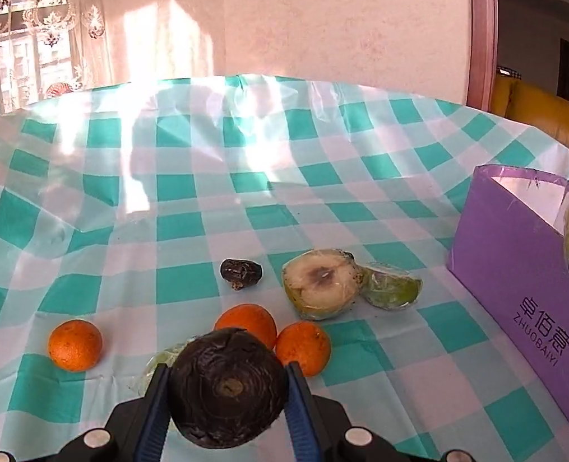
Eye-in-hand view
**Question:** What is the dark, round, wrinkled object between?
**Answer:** It is between the two dark jaws of the gripper.

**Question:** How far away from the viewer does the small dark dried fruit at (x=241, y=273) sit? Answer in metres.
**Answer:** around 0.290 m

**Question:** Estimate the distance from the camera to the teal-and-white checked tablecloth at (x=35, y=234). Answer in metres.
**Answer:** around 0.322 m

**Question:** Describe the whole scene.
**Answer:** A gripper reaches over a table covered with a teal-and-white checked cloth, with a dark wrinkled round object between its jaws. Orange fruits, a small dark wrinkled item and some plastic-wrapped produce are spread on the table, and a purple box stands at the right. Sunlight falls on the cloth and on the pale wall behind, with a patterned sheer curtain at the upper left.

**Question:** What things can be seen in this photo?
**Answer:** Orange fruits, dark wrinkled items, plastic-wrapped pale and green produce, a purple box, a checked tablecloth, gripper jaws, a curtain

